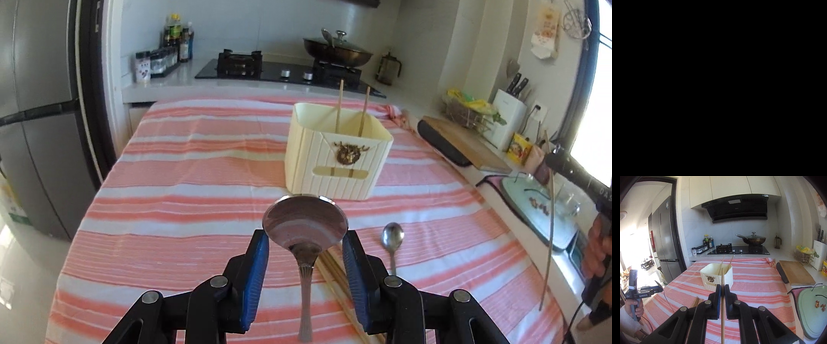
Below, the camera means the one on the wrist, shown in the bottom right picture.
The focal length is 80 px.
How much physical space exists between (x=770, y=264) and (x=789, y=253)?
0.342 meters

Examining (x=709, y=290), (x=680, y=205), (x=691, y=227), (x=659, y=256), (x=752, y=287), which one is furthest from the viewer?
(x=659, y=256)

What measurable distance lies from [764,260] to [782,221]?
2.214 feet

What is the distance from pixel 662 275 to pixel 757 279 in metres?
2.070

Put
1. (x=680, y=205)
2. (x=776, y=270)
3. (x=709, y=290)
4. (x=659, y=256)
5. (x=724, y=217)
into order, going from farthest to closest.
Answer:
(x=659, y=256)
(x=724, y=217)
(x=680, y=205)
(x=776, y=270)
(x=709, y=290)

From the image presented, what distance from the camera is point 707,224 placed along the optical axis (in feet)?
4.268

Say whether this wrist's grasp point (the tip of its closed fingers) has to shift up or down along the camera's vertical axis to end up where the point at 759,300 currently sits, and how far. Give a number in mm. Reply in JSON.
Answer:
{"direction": "down", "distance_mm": 134}

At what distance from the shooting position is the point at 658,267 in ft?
5.524

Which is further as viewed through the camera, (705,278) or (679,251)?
(679,251)

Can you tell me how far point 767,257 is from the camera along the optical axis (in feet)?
2.163

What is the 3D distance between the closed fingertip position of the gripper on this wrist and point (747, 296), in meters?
0.299

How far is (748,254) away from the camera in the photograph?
31.85 inches

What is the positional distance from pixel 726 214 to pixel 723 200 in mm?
273

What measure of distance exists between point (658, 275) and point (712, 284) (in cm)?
335.4

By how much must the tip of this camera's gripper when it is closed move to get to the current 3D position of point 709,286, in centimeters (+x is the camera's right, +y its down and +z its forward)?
(-7.0, 8.1, 30.5)

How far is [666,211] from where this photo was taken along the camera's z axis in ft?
2.489

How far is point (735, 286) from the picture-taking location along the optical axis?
1.514 ft

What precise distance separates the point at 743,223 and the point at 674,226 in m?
1.000

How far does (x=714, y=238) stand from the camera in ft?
4.523

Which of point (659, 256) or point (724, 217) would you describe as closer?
point (724, 217)

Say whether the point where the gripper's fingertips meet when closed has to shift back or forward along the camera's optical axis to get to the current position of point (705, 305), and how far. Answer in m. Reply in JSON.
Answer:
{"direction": "back", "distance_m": 0.058}

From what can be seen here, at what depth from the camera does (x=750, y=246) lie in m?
0.912

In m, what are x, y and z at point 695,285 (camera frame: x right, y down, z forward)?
(-0.181, 0.140, 0.510)

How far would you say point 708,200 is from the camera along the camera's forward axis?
2.516 ft

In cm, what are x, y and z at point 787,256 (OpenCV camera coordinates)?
(68.0, -8.6, 61.4)

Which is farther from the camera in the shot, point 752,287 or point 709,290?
point 709,290

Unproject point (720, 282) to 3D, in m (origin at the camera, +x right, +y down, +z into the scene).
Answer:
(-0.009, 0.085, 0.384)
